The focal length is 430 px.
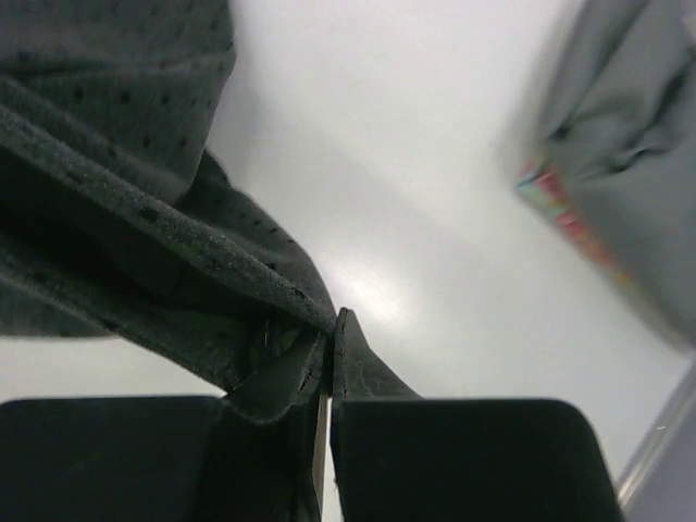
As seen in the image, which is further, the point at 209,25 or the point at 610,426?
the point at 610,426

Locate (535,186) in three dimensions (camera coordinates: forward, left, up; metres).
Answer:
(0.362, -0.157, 0.066)

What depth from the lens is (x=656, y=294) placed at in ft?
1.161

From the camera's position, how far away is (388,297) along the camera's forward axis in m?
0.357

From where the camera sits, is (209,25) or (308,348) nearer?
(308,348)

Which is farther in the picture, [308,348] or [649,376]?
[649,376]

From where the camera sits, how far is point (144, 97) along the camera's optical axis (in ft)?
0.883

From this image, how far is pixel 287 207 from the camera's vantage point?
338 millimetres

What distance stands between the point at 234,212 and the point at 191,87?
8.9 cm

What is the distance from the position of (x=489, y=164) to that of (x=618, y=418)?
26.7cm

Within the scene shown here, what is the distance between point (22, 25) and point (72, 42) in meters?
0.029

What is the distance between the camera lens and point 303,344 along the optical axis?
0.109m

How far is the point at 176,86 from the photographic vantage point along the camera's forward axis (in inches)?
11.02

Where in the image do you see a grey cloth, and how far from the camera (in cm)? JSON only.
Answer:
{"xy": [631, 163], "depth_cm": 29.5}

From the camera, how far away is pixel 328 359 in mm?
100

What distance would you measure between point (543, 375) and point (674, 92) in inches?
9.76

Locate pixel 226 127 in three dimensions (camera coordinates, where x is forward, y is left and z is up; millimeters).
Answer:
(327, 94, 104)

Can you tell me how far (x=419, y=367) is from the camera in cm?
36.5
